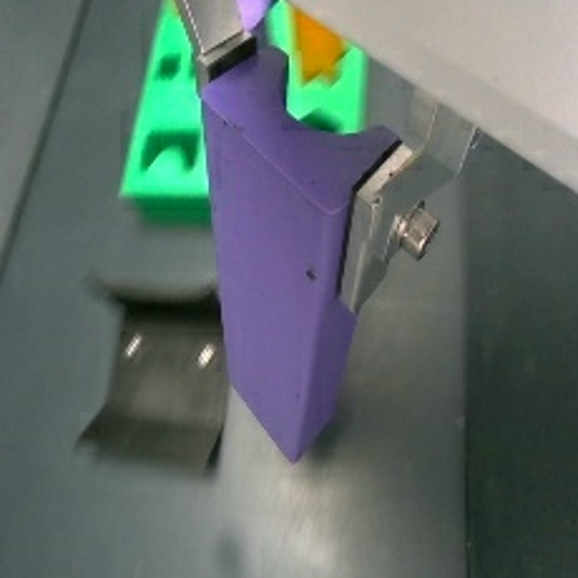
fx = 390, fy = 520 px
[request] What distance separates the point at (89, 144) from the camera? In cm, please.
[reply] 46.8 centimetres
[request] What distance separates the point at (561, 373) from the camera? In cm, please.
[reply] 27.0 centimetres
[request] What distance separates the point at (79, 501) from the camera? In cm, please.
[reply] 34.9 centimetres
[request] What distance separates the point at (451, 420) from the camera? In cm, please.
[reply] 32.9 centimetres
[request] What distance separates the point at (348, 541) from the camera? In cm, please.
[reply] 31.3 centimetres
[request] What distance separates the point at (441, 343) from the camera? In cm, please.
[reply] 34.8 centimetres
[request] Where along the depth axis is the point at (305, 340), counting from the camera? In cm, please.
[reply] 16.0 centimetres
